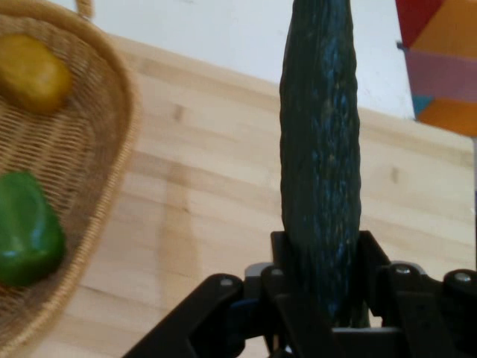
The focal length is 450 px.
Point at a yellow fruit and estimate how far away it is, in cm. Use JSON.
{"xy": [32, 72], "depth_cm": 40.9}
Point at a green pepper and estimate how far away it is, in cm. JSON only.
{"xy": [25, 227], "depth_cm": 33.8}
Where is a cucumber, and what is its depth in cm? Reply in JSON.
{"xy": [321, 149], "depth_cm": 15.7}
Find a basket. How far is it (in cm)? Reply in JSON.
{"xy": [112, 149], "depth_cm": 43.2}
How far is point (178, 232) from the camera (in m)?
0.437
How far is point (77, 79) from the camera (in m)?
0.456
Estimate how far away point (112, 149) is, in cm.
43.1
